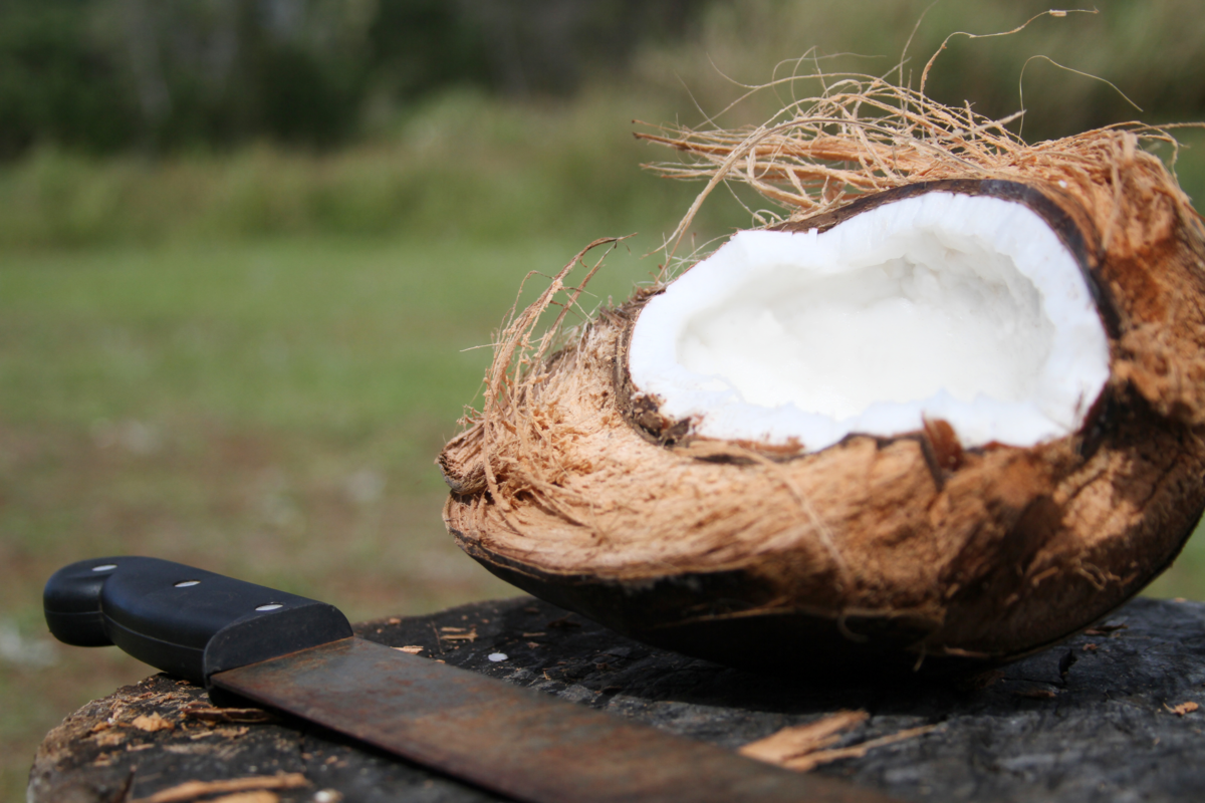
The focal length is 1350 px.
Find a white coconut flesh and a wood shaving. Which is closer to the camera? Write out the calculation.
White coconut flesh: at (881, 329), depth: about 33.7 cm
Wood shaving: at (815, 740), depth: about 27.9 cm
Depths: 27.9 < 33.7
Answer: wood shaving
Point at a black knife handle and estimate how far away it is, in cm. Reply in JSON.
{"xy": [182, 615], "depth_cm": 31.0}
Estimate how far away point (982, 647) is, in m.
0.278
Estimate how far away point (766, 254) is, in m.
0.333
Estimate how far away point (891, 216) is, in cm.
31.8
